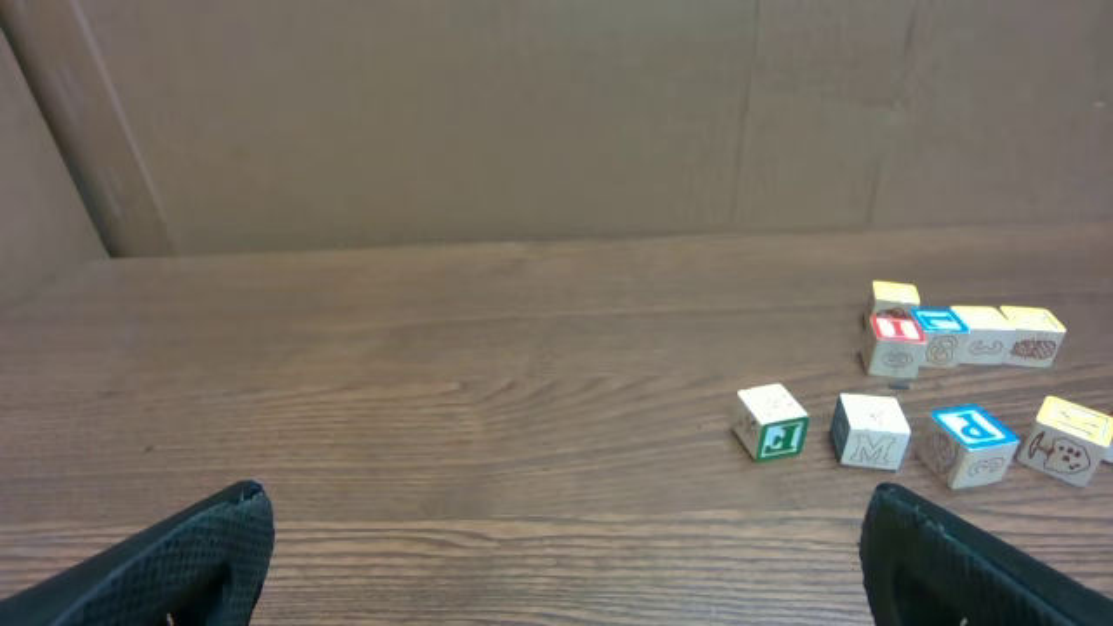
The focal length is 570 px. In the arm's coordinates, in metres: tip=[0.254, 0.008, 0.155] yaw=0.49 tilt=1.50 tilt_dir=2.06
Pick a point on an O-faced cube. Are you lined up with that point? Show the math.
O-faced cube: at (967, 444)
Spot straight below the gripper: below the image
Error right in the image ≈ 0.205 m
Error up in the image ≈ 0.150 m
Image right, in the arm's axes = (cos(yaw), sin(yaw)) = (cos(0.49), sin(0.49)) = (0.882, 0.471)
Image up, in the arm's axes = (-sin(yaw), cos(yaw)) = (-0.471, 0.882)
Move = error right × image right + error up × image up = 0.205 × (0.882, 0.471) + 0.150 × (-0.471, 0.882) = (0.110, 0.229) m
New position = tip + move = (0.254, 0.008) + (0.110, 0.229) = (0.364, 0.237) m
Length of the move = √(0.110² + 0.229²) = 0.254 m
Lined up (within 0.02 m)? 0.254 ≥ 0.02, so no
